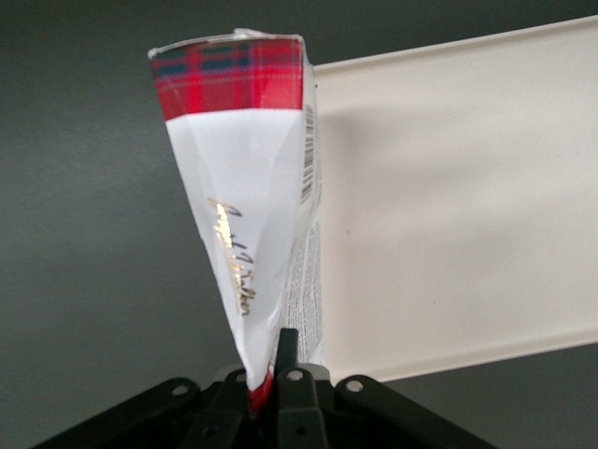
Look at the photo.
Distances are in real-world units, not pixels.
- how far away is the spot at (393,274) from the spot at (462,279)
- approx 5.9 cm
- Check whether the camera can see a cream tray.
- Yes.
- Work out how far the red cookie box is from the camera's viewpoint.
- I'd say 9.9 cm.
